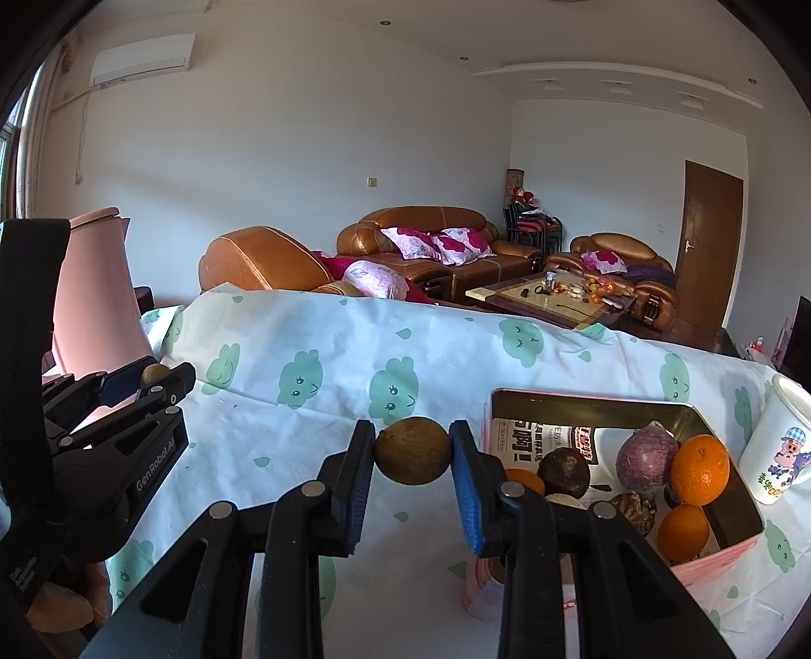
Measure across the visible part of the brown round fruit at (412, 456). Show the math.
Real size ≈ 2.6 cm
Endpoints: (412, 416), (412, 485)
Size in pixels = 485 - 416 = 69 px
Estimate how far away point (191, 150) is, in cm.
142.7
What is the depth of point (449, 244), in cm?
264.5
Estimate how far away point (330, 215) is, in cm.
244.9
